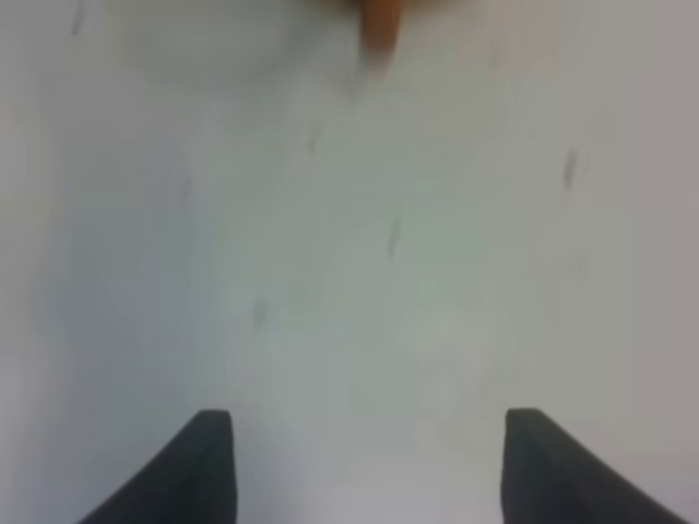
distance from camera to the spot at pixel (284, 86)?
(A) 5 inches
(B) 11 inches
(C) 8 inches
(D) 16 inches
(B)

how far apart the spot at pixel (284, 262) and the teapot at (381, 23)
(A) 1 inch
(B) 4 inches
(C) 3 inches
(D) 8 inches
(B)

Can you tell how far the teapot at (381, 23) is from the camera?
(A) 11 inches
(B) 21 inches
(A)

